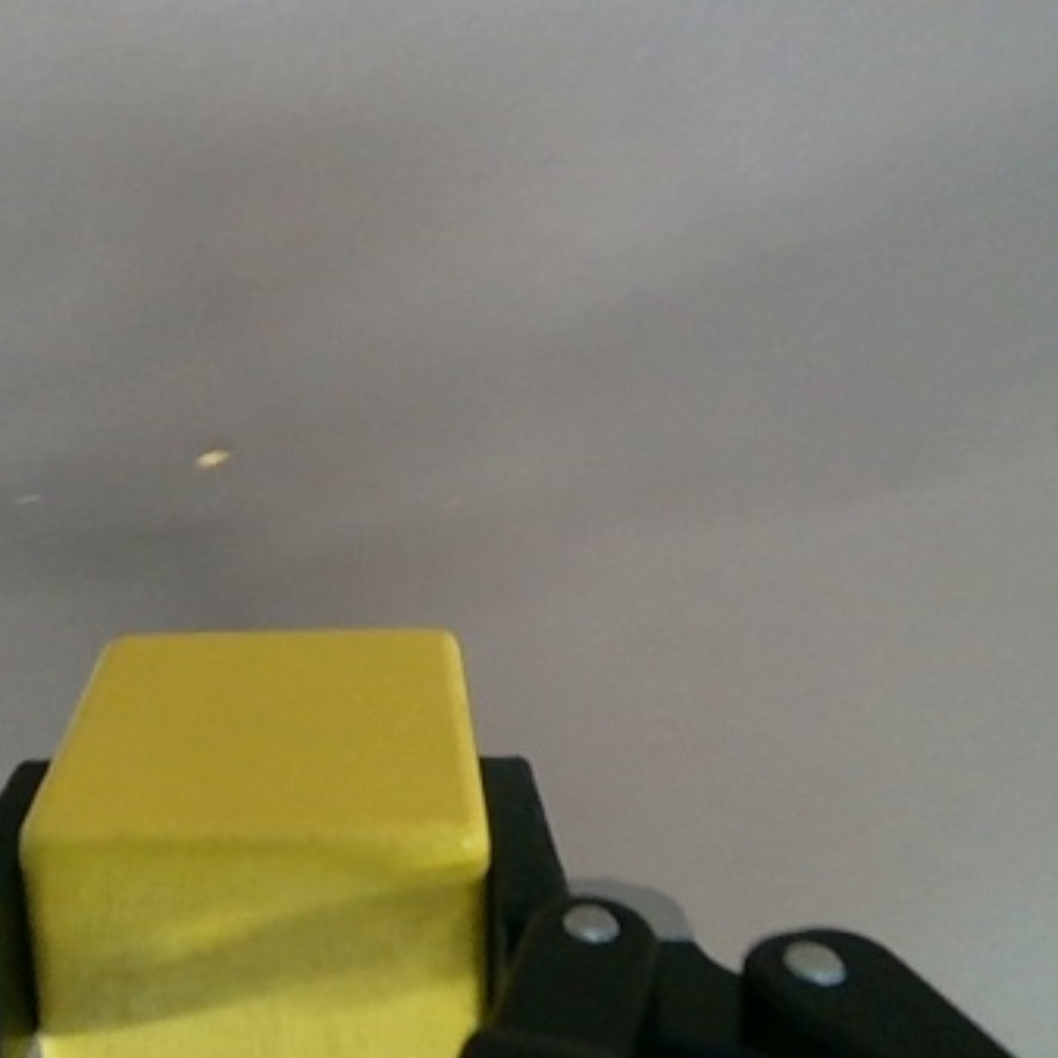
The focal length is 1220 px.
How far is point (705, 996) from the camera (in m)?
0.11
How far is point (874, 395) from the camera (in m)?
0.27
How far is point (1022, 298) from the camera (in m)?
0.26
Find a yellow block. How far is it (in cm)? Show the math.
Pixel: (258, 840)
Edges: (26, 874), (483, 874)
Size in pixels = 483 - 26 = 457 px
Actual size ~ 4.8 cm
Distance from the camera = focal length * actual size / size in pixels = 1220 * 4.8 / 457 = 12.8 cm
